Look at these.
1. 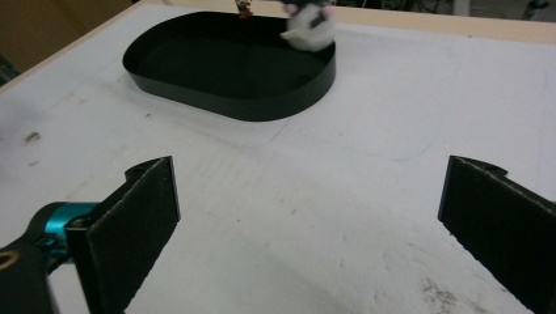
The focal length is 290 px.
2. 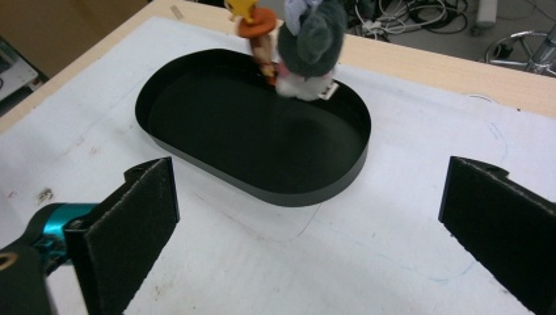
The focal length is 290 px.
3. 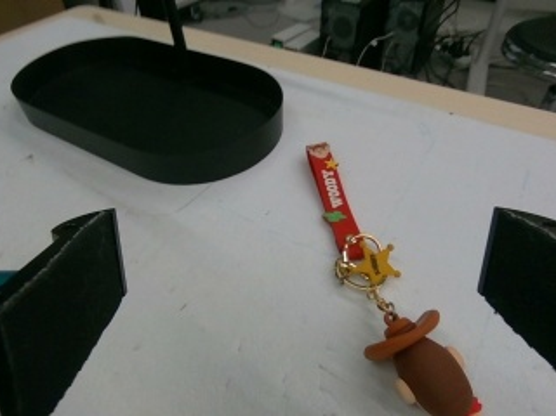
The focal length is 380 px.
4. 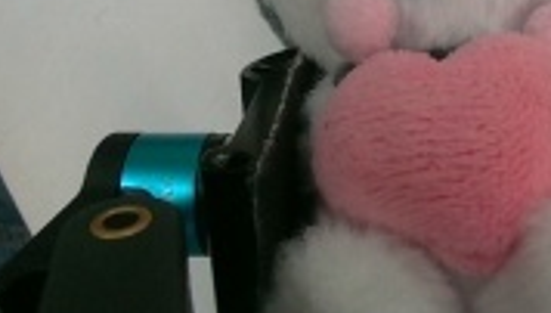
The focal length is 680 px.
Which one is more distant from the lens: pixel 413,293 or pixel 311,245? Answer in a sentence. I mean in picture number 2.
Pixel 311,245 is further.
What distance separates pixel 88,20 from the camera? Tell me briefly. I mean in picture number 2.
Roughly 156.9 cm from the viewpoint.
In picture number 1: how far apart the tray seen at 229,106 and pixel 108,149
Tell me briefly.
approx 14.6 cm
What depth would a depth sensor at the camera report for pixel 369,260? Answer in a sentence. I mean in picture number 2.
It's roughly 23.7 cm from the lens.
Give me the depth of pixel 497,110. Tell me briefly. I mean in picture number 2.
29.2 cm, roughly.
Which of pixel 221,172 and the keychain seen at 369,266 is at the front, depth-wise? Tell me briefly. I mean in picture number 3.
The keychain seen at 369,266, it seems.
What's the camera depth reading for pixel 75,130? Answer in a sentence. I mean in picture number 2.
It's roughly 39.8 cm from the lens.
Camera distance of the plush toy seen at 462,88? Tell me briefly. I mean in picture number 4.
6.7 cm from the camera.
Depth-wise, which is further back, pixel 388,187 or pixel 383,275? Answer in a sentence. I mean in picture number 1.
I'd go with pixel 388,187.
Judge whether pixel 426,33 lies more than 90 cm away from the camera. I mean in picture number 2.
Yes
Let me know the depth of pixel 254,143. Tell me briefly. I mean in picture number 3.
Estimated at 29.1 cm.
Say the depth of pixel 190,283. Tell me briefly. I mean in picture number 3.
Approximately 22.9 cm.
